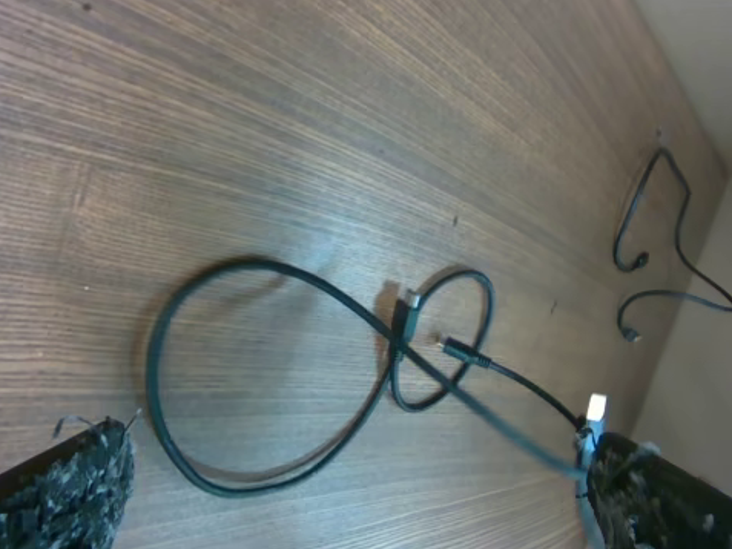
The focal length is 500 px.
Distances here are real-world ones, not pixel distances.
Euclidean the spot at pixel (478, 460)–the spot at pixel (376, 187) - 33 centimetres
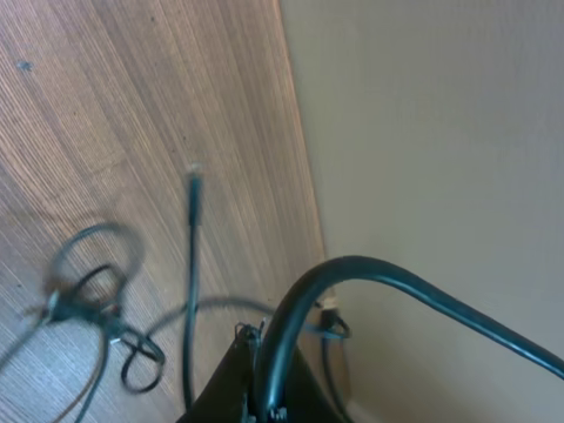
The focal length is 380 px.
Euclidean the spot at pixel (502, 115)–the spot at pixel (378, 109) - 15 centimetres
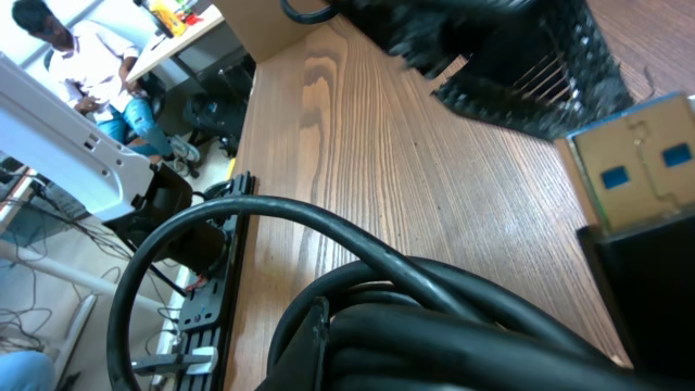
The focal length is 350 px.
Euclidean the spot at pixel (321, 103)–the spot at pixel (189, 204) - 29 centimetres
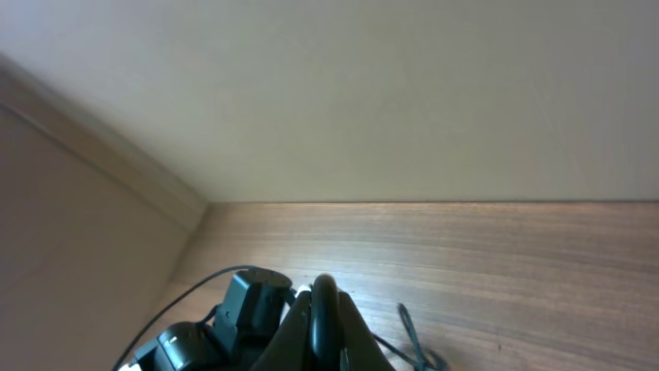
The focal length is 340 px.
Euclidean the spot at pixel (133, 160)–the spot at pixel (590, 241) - 105 centimetres
